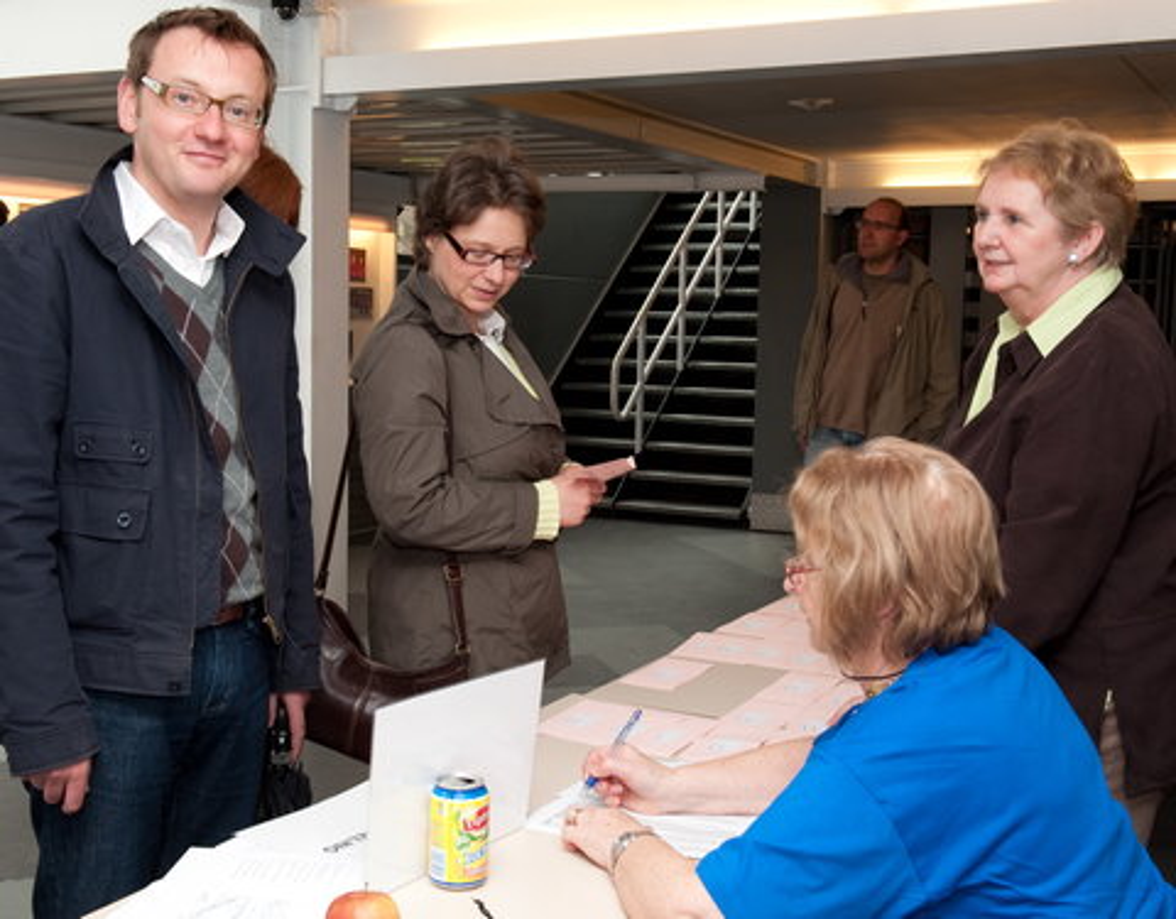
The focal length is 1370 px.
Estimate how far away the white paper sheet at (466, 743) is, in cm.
174.2
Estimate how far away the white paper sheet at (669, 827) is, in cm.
198.0
